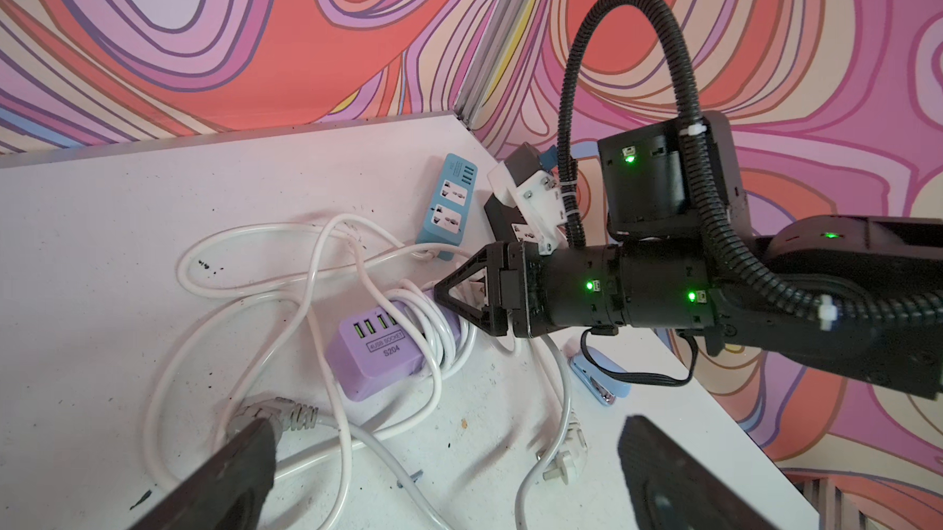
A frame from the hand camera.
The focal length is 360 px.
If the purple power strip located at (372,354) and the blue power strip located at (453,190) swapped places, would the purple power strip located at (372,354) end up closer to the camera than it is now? no
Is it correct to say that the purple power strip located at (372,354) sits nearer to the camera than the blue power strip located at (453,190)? yes
